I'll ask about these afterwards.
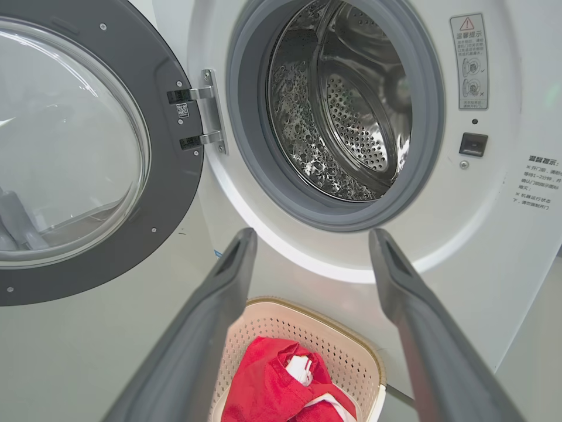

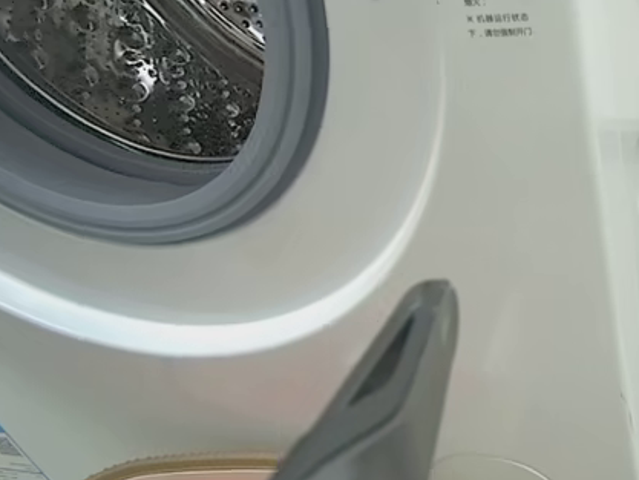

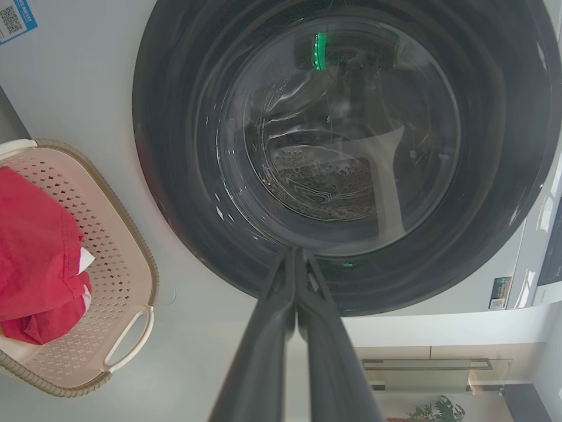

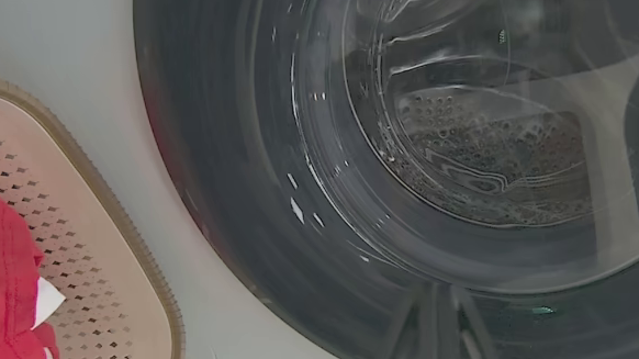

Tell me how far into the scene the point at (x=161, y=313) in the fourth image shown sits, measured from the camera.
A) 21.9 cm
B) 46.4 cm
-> B
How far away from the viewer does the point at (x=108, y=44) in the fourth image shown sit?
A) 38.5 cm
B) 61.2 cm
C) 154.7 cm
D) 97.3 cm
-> A
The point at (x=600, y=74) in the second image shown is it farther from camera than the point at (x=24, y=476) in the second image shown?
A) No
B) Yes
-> A
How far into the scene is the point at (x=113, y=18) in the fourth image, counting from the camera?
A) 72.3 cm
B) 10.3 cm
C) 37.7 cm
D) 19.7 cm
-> C
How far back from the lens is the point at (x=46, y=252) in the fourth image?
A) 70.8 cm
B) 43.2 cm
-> B
